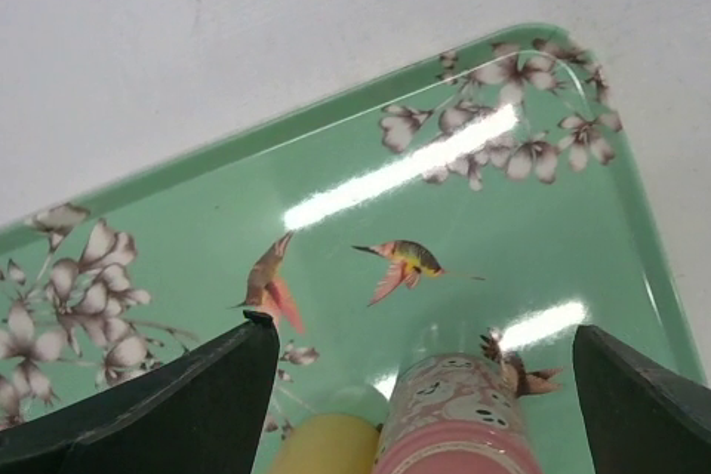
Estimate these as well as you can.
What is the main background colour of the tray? Green
How far to the left or right of where the gripper is pointing is the tray at column 593, row 248? right: 9.7 cm
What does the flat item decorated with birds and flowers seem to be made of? It seems to be made of smooth, glossy plastic or melamine.
How far ahead of your fingertips is the tray at column 593, row 248, counting only the way the gripper faces? about 16.1 cm
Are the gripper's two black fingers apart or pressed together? Apart
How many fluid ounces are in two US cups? 16 fluid ounces
